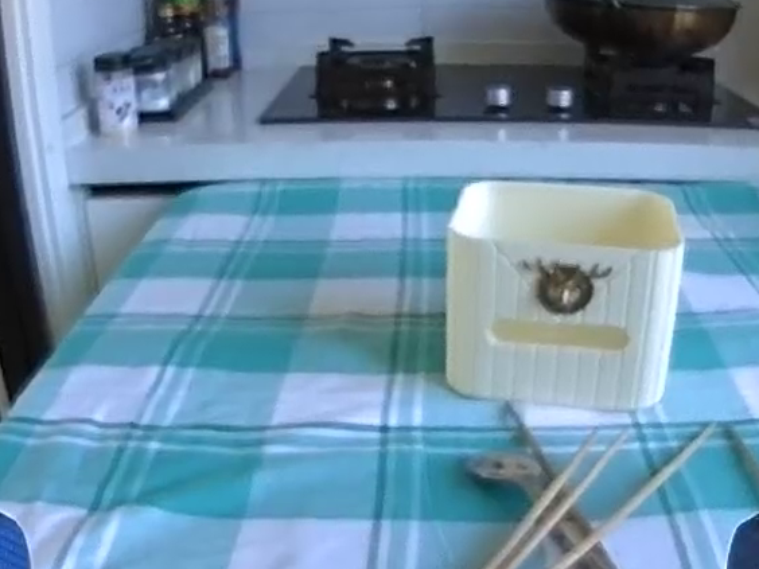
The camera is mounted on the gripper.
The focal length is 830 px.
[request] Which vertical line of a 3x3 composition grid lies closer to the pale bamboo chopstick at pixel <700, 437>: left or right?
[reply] Right
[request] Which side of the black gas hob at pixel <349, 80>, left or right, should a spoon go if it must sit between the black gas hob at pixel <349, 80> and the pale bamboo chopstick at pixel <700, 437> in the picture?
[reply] Right
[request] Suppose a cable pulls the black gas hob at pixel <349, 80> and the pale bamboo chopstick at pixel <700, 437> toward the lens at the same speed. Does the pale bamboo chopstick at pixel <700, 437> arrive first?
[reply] Yes
